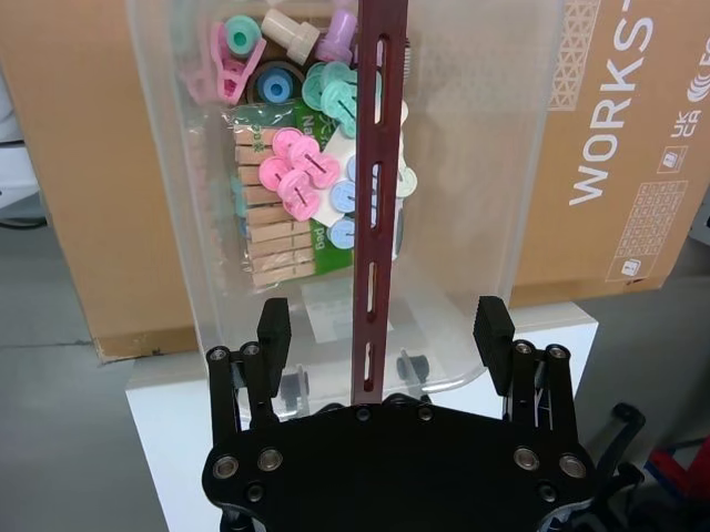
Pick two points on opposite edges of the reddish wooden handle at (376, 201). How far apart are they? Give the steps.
Physical span ≈ 1.9 cm
Opposite edges: (355, 201), (395, 202)
Span in the image = √((395 − 355)² + (202 − 201)²) = 40 px
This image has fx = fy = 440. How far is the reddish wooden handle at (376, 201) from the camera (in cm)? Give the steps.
Distance from the camera = focal length × physical span / span in the image = 440 × 1.9 / 40 = 20.9 cm
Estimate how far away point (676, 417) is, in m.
1.57
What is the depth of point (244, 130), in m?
0.30
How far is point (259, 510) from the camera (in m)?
0.10
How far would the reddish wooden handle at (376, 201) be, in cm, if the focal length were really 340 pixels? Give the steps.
Distance from the camera = focal length × physical span / span in the image = 340 × 1.9 / 40 = 16.1 cm
